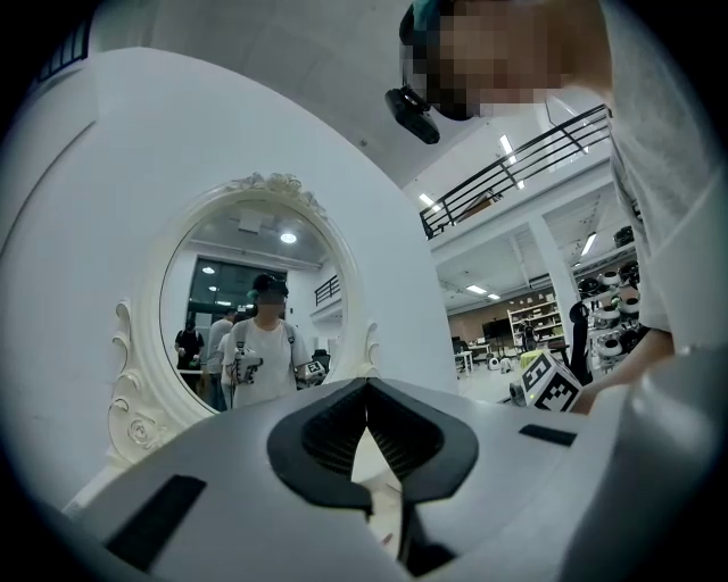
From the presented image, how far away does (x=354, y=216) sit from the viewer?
2.144ft

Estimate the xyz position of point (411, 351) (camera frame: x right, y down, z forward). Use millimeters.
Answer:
(192, 242, 652)

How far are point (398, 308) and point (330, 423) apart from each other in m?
0.627

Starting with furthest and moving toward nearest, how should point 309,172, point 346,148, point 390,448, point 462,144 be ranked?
point 462,144
point 346,148
point 309,172
point 390,448

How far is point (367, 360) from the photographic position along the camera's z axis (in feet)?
1.552

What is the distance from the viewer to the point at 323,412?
0.065 m

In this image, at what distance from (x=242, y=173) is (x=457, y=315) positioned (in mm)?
7372

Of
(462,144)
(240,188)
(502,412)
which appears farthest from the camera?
(462,144)

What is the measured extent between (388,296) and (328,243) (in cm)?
29.4

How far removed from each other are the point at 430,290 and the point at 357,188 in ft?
2.197

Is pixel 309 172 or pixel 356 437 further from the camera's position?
pixel 309 172

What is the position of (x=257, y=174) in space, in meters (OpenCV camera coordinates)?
(-0.299, -0.333, 0.387)

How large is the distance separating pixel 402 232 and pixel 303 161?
60.6 centimetres

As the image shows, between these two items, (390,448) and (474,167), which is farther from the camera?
(474,167)

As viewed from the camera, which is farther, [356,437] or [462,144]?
[462,144]

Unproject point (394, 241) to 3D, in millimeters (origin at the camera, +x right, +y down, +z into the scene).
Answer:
(152, -246, 818)

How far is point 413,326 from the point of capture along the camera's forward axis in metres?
0.713

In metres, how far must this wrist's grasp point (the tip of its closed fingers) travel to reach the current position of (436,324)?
0.872

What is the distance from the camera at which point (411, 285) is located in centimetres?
80.2

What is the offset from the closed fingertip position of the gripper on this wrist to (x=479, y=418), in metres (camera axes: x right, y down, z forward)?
(0.039, -0.001, -0.057)

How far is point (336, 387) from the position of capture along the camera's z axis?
3.54 inches

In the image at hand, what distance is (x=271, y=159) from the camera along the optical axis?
1.456 feet

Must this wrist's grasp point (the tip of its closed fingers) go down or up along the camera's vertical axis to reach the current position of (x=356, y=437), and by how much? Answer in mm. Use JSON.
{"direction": "down", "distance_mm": 37}

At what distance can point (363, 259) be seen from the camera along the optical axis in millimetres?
610

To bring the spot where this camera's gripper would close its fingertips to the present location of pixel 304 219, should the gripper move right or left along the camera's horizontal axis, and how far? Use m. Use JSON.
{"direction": "left", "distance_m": 0.194}

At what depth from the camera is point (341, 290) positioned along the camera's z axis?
51.0 cm

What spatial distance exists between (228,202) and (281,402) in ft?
1.717
